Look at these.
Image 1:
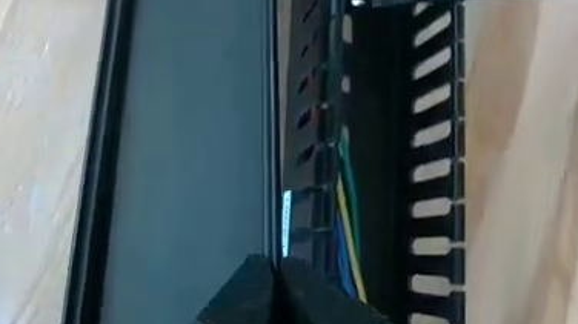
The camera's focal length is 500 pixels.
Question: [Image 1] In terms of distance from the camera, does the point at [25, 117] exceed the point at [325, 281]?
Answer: Yes.

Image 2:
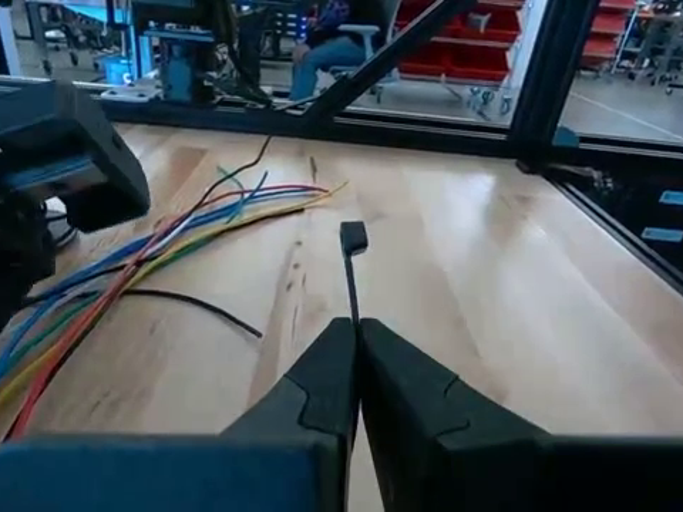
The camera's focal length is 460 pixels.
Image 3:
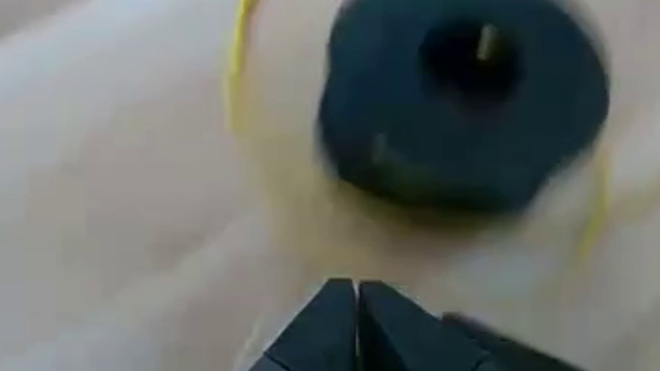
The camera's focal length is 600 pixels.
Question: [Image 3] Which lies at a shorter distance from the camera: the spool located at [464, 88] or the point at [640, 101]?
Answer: The spool located at [464, 88].

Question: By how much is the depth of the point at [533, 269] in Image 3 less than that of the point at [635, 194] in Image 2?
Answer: 34.4 cm.

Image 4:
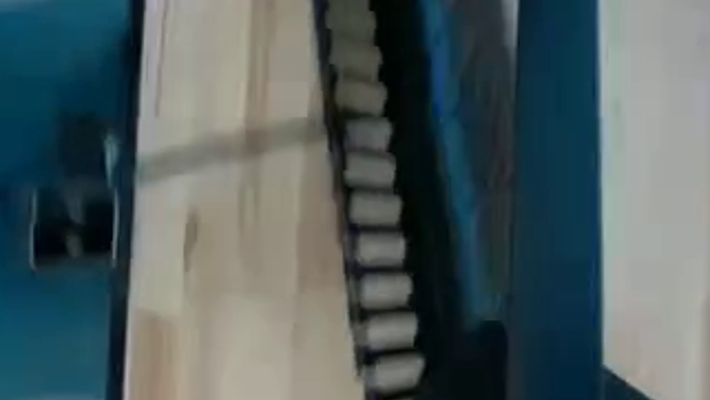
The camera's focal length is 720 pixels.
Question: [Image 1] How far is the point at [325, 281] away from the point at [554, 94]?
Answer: 21.7 cm.

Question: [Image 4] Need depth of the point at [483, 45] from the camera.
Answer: 23.9 cm.

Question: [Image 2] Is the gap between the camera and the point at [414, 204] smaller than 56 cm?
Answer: Yes.

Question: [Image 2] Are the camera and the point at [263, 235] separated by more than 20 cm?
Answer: Yes.

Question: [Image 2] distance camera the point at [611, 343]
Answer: 23.2 cm.

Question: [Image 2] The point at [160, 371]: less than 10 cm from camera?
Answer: No.

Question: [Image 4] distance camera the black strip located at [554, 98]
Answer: 7.5 cm.

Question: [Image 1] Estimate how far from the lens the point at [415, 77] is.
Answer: 23.8 cm.

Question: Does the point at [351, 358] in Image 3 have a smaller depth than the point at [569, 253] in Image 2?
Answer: Yes.

